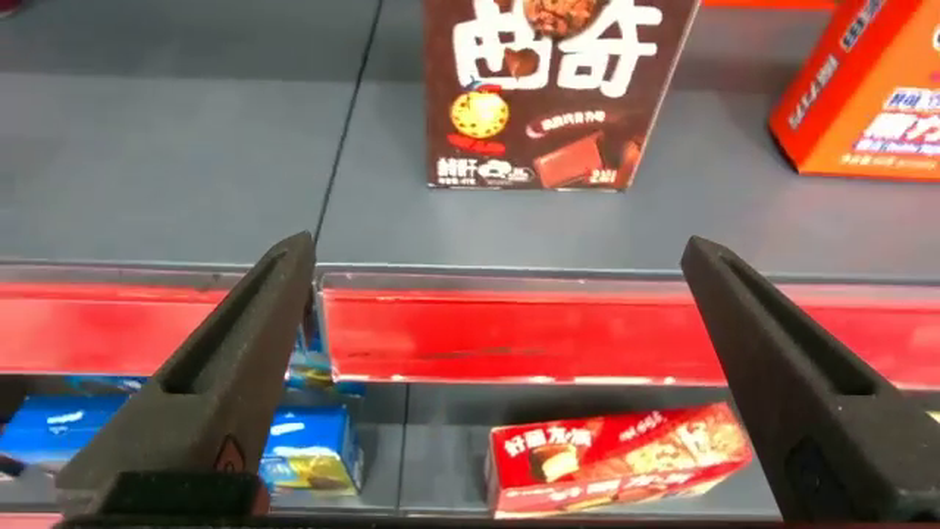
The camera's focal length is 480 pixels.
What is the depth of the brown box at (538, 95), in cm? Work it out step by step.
True size ≈ 9.2 cm
Edge pixels: (426, 95), (664, 95)
Size in pixels = 664 - 426 = 238 px
Depth = focal length × true size / size in pixels = 480 × 9.2 / 238 = 18.6 cm
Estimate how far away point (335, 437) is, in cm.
40.6
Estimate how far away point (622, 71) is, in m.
0.18
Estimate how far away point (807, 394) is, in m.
0.08
